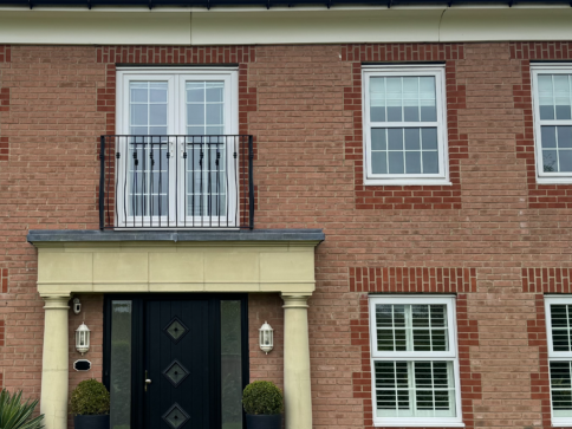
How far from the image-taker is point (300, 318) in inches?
347

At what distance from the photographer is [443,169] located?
9.62 metres

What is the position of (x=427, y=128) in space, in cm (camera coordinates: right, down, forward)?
(171, -106, 971)

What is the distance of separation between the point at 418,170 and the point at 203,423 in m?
4.02

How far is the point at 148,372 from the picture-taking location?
8848 mm

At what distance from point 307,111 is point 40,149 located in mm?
3297

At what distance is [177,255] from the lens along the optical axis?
8665 mm

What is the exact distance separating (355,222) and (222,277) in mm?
1771

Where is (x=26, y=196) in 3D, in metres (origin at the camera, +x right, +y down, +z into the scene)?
(-3.11, -0.21, 8.81)

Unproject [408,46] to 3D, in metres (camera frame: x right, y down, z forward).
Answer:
(1.49, -2.08, 9.74)

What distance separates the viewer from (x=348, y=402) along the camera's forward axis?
900 centimetres

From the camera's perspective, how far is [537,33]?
9.93 metres

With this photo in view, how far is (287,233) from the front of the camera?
882cm

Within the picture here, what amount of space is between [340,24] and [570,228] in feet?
12.1

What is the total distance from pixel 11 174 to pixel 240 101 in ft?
9.64

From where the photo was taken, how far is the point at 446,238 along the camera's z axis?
9430 millimetres

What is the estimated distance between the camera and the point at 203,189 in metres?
9.28

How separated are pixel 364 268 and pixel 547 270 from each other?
2170mm
